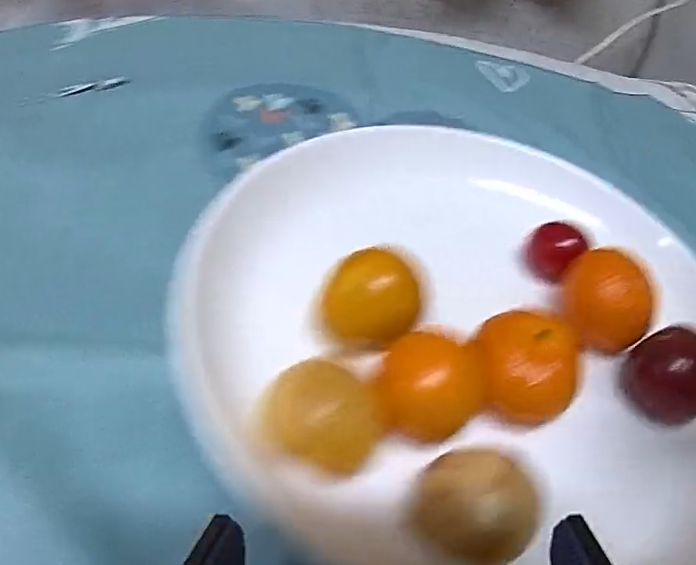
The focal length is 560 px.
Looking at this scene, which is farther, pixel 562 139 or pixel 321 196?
pixel 562 139

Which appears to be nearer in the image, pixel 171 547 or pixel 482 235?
pixel 171 547

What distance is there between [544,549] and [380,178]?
189mm

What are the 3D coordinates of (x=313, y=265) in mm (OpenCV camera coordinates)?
(-15, -7, 243)

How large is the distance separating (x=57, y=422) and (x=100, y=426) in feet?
0.057

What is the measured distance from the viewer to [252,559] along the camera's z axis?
15.8 cm

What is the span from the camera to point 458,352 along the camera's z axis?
7.08 inches

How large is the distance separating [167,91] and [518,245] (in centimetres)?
23.7

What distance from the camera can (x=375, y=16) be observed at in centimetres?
90.6

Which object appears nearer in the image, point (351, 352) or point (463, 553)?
point (463, 553)

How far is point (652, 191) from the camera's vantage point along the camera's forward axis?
1.129 feet

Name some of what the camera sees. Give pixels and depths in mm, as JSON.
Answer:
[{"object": "white plate", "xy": [305, 183], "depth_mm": 259}]

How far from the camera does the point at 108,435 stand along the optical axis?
18.0 centimetres

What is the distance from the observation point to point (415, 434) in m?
0.178

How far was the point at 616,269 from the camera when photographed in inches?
8.55

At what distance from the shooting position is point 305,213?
10.03 inches

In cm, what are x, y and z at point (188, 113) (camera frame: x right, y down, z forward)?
(-9.6, -10.3, 31.7)

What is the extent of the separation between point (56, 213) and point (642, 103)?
1.591 ft
